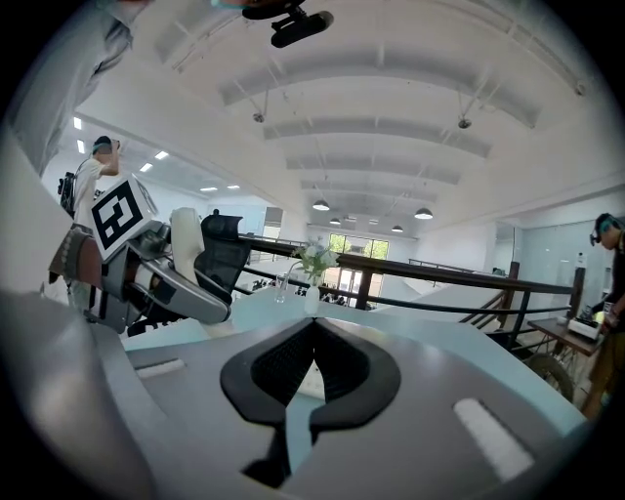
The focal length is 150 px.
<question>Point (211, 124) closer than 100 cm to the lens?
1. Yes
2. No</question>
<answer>2</answer>
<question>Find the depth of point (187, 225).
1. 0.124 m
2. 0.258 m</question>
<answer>1</answer>
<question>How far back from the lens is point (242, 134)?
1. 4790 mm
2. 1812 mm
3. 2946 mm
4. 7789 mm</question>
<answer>3</answer>
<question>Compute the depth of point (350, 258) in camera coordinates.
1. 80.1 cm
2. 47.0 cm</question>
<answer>1</answer>
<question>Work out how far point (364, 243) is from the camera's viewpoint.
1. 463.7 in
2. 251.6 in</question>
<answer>2</answer>
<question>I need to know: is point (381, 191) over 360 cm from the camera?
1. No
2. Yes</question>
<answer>2</answer>
